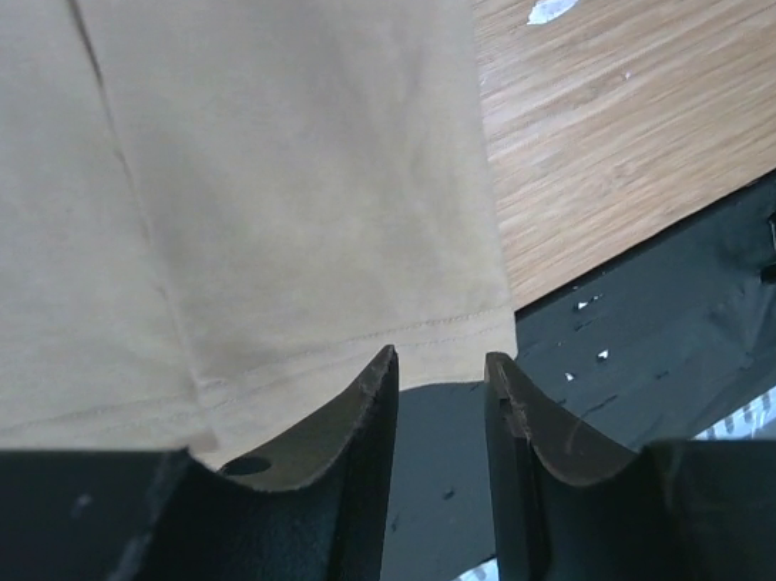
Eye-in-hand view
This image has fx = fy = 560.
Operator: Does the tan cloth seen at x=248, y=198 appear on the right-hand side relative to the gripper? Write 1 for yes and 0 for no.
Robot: 0
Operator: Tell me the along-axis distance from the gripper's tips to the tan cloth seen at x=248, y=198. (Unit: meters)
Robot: 0.052 meters.
